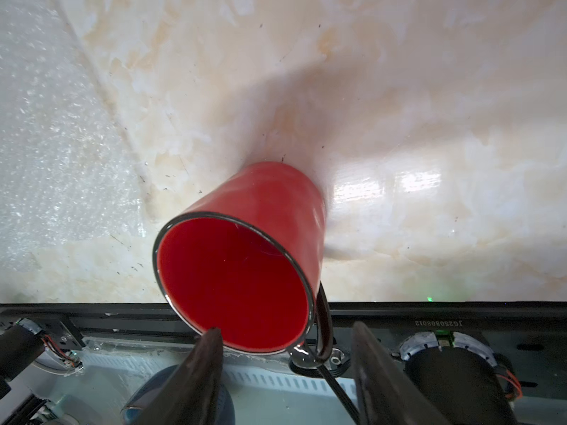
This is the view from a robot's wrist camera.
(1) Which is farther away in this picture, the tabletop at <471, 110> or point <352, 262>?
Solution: point <352, 262>
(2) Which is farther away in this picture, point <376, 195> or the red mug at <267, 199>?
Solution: point <376, 195>
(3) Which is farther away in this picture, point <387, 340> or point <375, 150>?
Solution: point <387, 340>
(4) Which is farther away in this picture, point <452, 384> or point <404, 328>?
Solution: point <404, 328>
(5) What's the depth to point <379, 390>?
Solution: 6.9 centimetres
